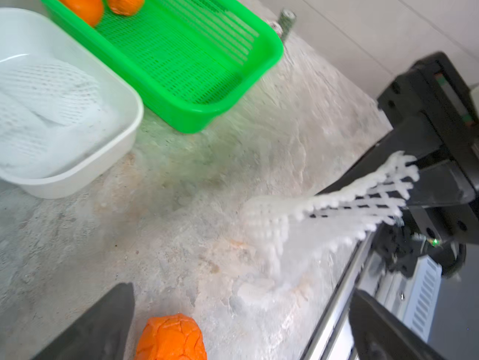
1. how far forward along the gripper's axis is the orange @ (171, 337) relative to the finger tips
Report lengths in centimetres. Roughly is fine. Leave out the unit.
6
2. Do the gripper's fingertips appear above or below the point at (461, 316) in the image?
above
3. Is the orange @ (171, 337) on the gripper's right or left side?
left
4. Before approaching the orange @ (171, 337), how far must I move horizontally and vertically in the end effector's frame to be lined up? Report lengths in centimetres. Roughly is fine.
left 6, then down 14
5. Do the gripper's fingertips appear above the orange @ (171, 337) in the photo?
yes
